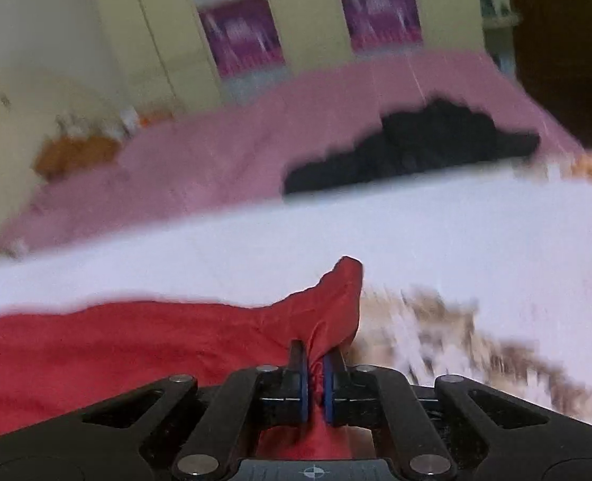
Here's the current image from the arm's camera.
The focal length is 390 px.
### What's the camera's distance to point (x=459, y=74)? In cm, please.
136.3

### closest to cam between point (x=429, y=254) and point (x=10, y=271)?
point (x=429, y=254)

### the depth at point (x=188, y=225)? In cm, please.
42.2

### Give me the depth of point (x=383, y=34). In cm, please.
203.9

